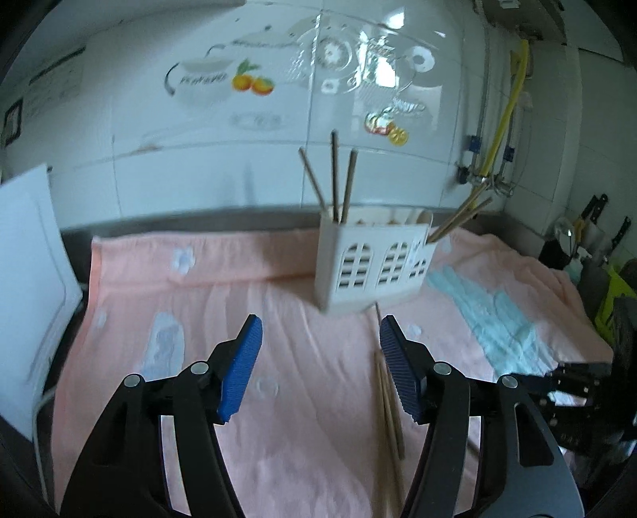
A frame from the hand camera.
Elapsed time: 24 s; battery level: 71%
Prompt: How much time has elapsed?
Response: 24 seconds

Prompt: How far does the camera sit from the glossy wall tiles at pixel [378, 76]? Reply in plain English.
Response: Seen from the camera, the glossy wall tiles at pixel [378, 76] lie at a depth of 33.5 cm.

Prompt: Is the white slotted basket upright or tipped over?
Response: Upright

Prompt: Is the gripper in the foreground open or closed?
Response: The gripper is open.

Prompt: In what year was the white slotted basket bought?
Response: Unknown

